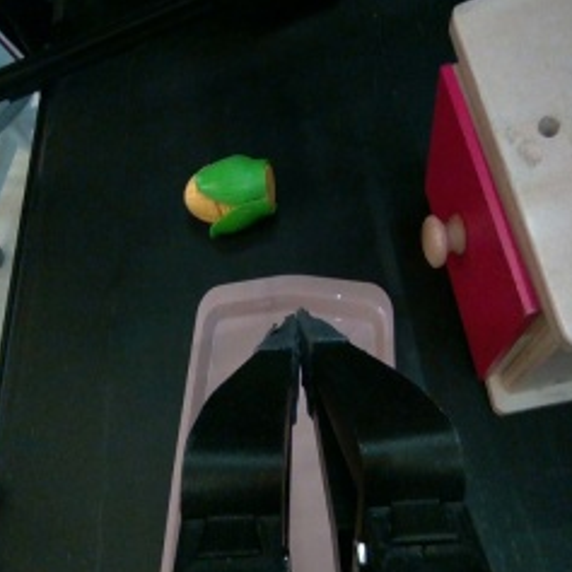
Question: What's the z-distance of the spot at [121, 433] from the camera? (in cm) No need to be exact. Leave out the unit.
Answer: 29

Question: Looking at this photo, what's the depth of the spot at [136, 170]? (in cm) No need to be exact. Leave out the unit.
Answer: 38

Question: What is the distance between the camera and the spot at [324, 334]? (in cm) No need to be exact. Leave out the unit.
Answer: 12

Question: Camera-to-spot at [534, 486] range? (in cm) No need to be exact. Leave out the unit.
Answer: 22

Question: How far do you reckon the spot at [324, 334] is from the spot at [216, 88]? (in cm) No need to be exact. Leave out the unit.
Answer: 33

